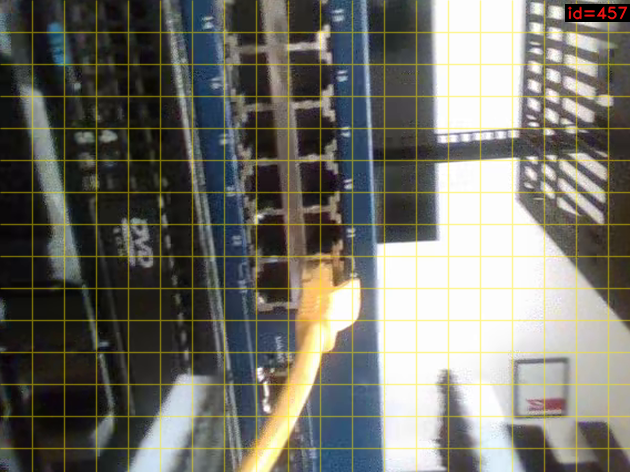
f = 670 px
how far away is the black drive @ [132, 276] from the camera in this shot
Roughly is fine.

176 mm

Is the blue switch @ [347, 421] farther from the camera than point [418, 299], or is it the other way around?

point [418, 299]

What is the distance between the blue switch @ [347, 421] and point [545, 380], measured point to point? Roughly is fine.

4474 mm

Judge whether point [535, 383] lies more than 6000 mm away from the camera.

nope

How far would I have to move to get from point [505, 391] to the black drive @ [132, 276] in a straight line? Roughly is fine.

4506 mm

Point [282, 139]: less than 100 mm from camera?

nope

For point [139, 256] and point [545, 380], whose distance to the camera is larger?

point [545, 380]

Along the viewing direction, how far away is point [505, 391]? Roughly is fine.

4375 mm

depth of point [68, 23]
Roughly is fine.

151 mm

